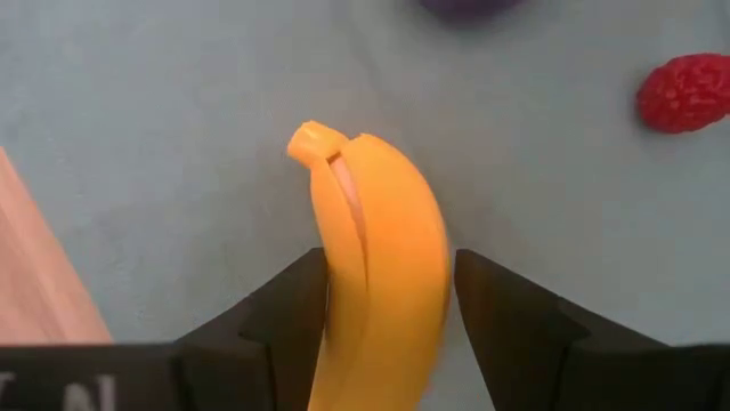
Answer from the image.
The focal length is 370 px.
The left/right gap between the gripper fingers and the yellow banana near (376, 251) measures 0.3 inches left.
According to the wrist camera, the yellow banana near (376, 251) sits relative to the claw's center line at 0.4 inches up.
